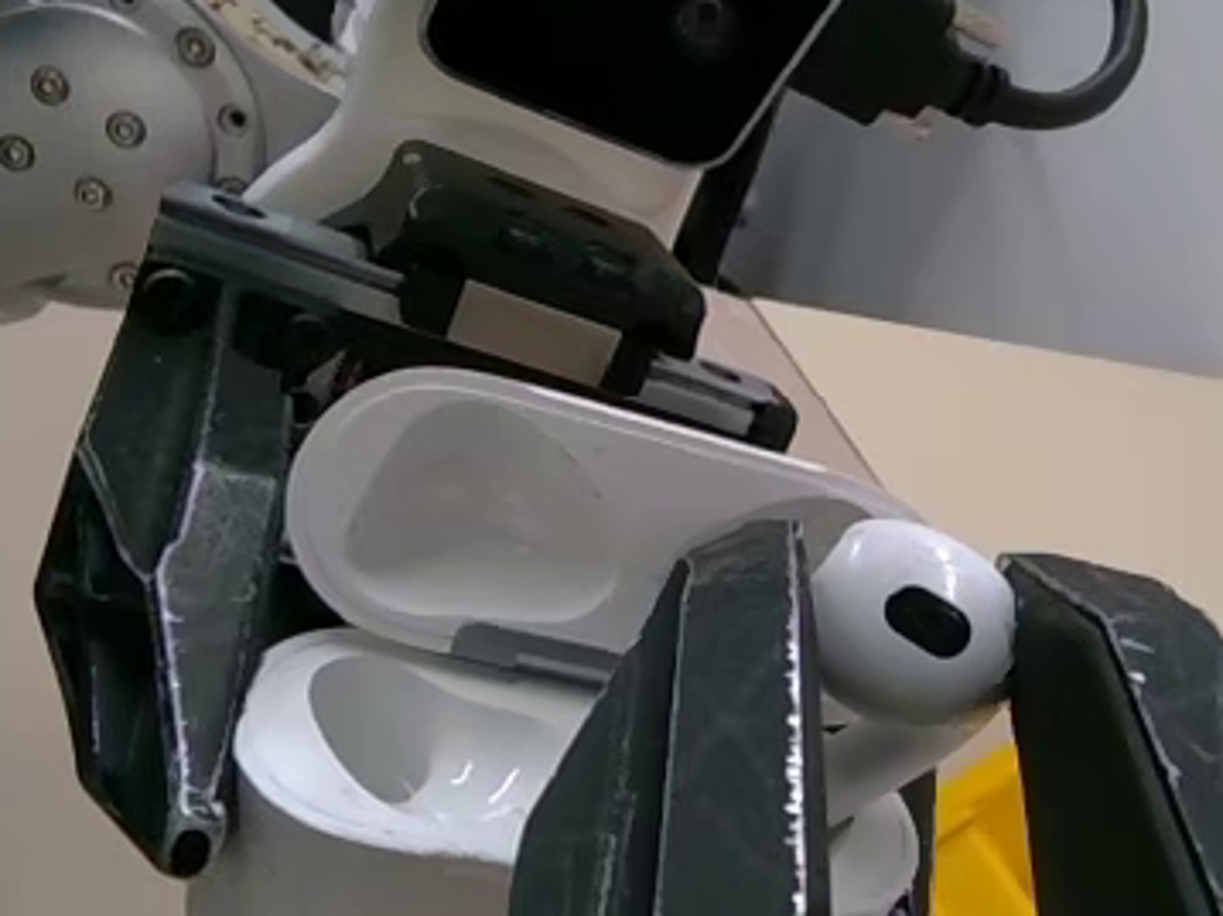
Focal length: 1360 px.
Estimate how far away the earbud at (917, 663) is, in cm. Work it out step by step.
Real span ≈ 1.8 cm
Endpoints: (907, 525), (925, 770)
Span in pixels = √((925 - 907)² + (770 - 525)²) = 246 px
Distance = focal length · real span / span in pixels = 1360 · 1.8 / 246 = 10.0 cm
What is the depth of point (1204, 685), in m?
0.075
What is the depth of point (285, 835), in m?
0.092
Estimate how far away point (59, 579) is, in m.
0.109
